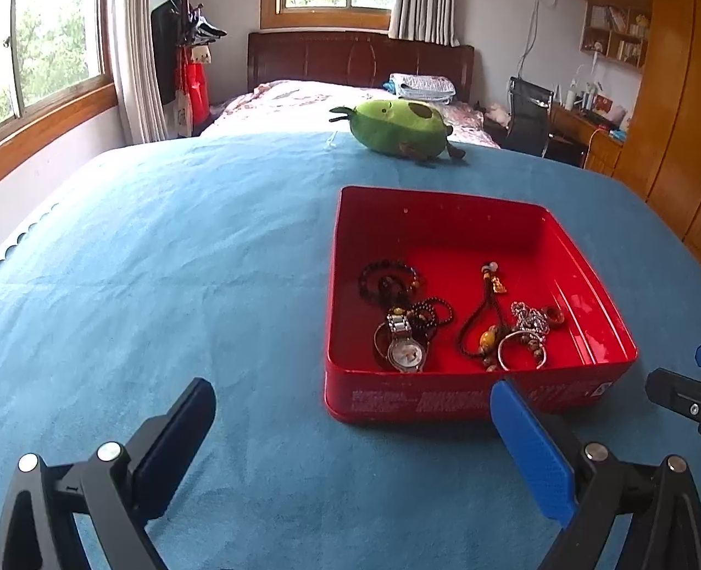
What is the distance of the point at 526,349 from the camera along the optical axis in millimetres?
282

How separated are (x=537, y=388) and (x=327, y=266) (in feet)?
0.768

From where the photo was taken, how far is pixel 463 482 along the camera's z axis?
197mm

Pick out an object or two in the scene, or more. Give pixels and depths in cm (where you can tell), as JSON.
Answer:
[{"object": "blue cloth", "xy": [159, 286], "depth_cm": 31.8}, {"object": "corded pendant", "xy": [489, 307], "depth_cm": 32.3}, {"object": "plain silver bangle", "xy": [522, 352]}, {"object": "silver wristwatch", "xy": [405, 349], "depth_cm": 26.0}, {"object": "red tin", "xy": [461, 400], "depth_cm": 20.8}, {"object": "silver chain", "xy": [529, 319]}]

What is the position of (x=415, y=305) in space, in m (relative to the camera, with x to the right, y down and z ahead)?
(0.058, 0.018, 0.300)

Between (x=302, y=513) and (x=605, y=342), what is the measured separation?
0.287 metres

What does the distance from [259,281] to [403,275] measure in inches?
5.86

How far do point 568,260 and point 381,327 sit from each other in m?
0.220

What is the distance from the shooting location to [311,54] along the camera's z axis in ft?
7.251

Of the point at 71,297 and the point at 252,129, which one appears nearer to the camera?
the point at 71,297

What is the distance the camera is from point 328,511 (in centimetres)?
18.1

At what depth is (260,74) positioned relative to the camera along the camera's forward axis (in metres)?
2.283

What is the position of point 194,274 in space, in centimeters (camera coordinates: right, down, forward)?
(-16.7, -1.2, 33.4)

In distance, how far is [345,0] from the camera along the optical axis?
1.996 m

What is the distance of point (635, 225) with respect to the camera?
50.9 cm

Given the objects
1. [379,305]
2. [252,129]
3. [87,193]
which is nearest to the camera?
[379,305]

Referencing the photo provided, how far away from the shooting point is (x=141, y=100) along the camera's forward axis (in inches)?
56.25
